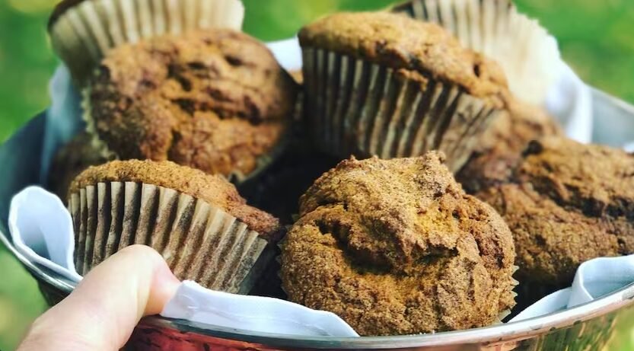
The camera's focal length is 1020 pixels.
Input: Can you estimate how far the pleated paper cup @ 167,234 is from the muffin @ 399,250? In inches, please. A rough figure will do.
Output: about 3 inches
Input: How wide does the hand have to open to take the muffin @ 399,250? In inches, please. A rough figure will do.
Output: about 3 inches
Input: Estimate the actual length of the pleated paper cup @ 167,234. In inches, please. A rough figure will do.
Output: about 3 inches
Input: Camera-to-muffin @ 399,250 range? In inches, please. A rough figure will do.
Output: about 12 inches
